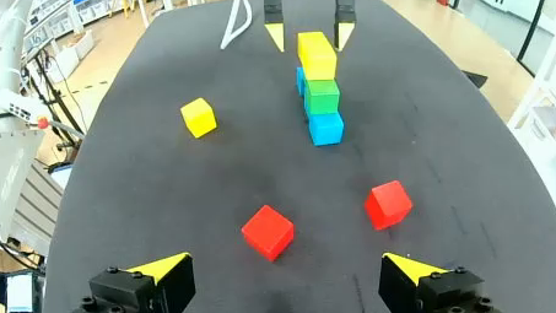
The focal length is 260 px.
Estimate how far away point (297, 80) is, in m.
0.34
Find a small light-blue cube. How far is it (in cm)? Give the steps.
Position in the image: (328, 127)
Endpoints: (309, 130), (344, 128)
Span in pixels = √((344 - 309)² + (130 - 128)²) = 35 px
True span ≈ 3.7 cm
Depth = focal length × true span / span in pixels = 260 × 3.7 / 35 = 27.5 cm
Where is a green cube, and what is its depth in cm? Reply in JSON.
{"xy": [322, 92], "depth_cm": 25.6}
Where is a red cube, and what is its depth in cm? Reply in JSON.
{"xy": [268, 231], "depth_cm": 19.8}
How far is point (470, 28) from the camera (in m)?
2.63
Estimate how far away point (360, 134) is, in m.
0.30
